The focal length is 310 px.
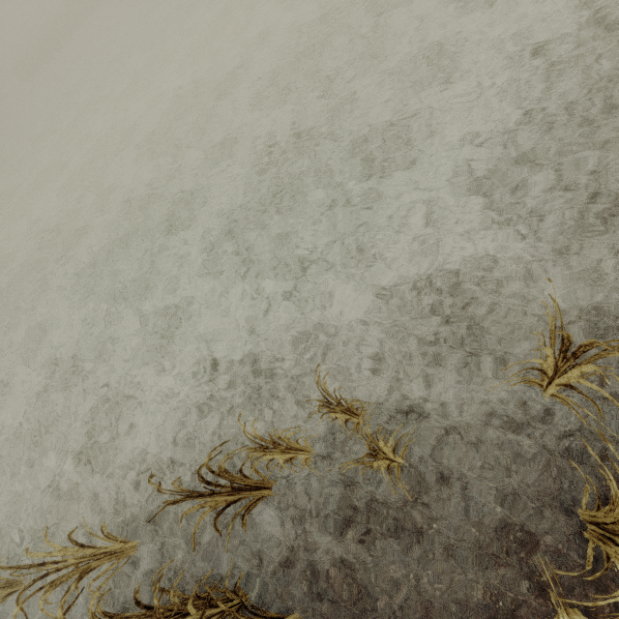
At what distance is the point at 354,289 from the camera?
15.2 ft

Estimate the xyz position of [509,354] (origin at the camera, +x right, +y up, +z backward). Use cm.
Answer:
(216, -49, -335)

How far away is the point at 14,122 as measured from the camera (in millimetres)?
29703

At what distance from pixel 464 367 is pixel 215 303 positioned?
4.35 meters

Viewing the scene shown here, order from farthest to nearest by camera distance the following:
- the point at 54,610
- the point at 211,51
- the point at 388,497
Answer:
1. the point at 211,51
2. the point at 54,610
3. the point at 388,497

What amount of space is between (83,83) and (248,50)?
21.0 metres

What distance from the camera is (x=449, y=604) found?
107 inches

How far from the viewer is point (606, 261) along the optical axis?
131 inches

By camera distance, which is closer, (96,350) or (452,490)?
(452,490)

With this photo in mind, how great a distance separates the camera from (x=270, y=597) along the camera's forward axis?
11.0ft

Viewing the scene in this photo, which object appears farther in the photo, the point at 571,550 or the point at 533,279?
the point at 533,279

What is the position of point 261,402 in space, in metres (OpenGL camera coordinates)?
(-0.69, -1.35, -4.49)

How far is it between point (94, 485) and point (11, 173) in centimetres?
2636

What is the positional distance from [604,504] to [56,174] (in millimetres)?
21451

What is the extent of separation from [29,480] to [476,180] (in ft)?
31.6

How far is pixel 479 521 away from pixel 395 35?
30.0 feet

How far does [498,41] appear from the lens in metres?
5.43

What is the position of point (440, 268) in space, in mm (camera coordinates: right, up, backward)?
(1757, 551, -4148)

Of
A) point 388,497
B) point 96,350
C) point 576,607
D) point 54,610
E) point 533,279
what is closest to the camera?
point 576,607

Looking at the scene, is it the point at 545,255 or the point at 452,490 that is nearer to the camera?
the point at 452,490

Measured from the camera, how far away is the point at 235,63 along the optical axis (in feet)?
35.2

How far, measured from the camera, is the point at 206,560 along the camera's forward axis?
3844 mm

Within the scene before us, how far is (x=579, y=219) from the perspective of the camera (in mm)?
3625
